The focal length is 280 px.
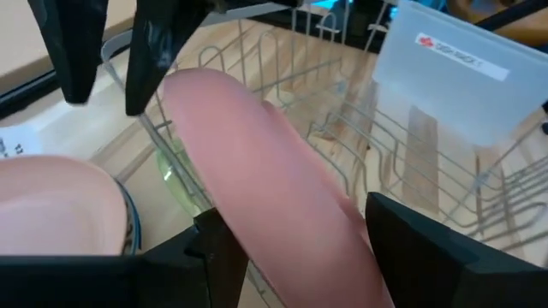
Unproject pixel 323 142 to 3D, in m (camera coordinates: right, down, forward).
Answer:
(0.064, -0.020, 0.380)

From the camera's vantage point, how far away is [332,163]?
34.6cm

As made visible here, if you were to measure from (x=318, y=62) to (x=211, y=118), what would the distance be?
0.476m

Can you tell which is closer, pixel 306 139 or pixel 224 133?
pixel 224 133

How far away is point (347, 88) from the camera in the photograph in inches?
18.76

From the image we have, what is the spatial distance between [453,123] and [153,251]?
0.472 metres

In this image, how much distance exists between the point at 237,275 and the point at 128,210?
0.197 metres

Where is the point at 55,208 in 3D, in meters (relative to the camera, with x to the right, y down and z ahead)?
(-0.206, 0.048, 0.256)

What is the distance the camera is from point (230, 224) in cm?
7.6

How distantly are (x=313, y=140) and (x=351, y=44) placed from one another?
0.311 meters

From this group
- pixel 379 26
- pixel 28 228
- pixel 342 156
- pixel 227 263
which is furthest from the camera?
pixel 379 26

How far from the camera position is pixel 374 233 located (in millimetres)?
94

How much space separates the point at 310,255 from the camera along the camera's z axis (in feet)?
0.277

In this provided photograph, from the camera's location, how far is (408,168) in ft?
1.184

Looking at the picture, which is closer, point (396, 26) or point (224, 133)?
point (224, 133)

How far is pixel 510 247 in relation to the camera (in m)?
0.296

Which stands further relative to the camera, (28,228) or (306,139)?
(306,139)

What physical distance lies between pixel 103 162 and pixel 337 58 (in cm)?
44.0

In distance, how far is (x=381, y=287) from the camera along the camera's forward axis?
89mm

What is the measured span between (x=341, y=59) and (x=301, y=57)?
0.257 ft

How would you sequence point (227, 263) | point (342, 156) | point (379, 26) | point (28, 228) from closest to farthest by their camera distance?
1. point (227, 263)
2. point (28, 228)
3. point (342, 156)
4. point (379, 26)

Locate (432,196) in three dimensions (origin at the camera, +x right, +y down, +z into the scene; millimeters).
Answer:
(190, 48, 334)

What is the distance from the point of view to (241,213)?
83 mm
